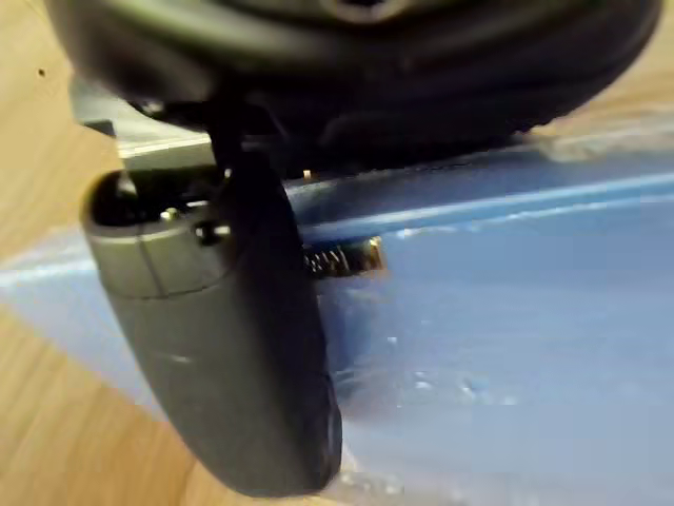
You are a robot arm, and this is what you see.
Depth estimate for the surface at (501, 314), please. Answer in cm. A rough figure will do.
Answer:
7 cm
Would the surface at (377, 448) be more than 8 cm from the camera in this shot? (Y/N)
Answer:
Y
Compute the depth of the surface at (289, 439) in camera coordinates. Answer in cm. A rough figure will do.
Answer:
7 cm
